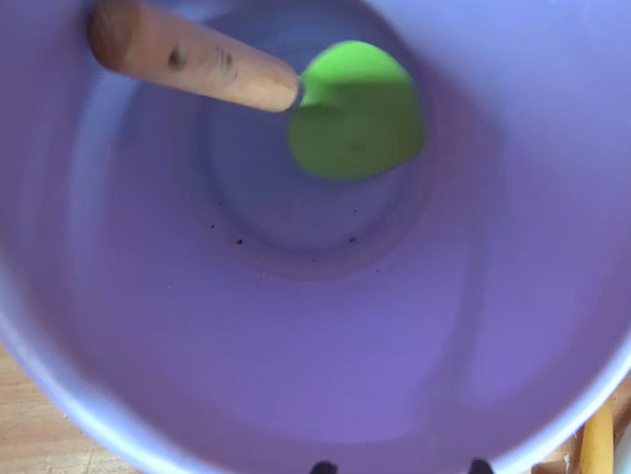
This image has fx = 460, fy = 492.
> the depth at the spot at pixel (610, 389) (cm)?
12.1 centimetres.
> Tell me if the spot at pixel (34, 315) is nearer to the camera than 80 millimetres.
No.
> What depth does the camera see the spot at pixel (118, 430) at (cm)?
11.6 centimetres.
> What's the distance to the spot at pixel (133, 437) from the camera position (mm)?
116 millimetres.
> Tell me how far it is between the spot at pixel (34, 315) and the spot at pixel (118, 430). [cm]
3.0 centimetres.
